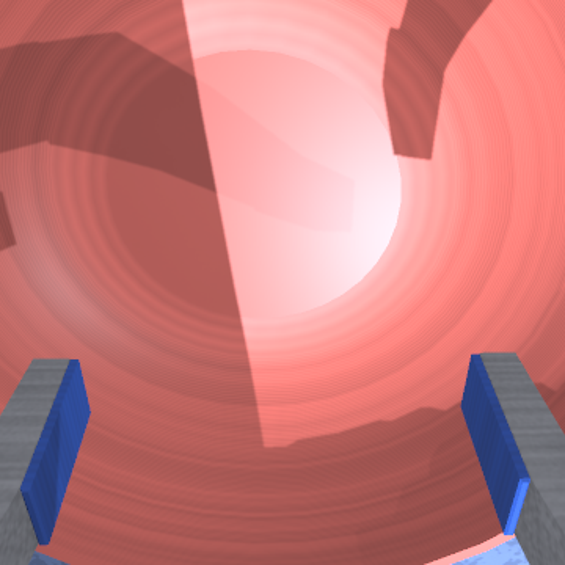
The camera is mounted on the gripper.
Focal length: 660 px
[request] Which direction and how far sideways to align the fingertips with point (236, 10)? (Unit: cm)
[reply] Left: 0.7 cm
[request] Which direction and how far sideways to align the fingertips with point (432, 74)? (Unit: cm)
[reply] Right: 3.1 cm
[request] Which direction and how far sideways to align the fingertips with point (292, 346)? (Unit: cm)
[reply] Right: 0.4 cm
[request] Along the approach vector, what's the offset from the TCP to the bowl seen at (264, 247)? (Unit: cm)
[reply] 4.9 cm
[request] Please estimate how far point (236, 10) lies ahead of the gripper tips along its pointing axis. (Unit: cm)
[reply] 4.9 cm
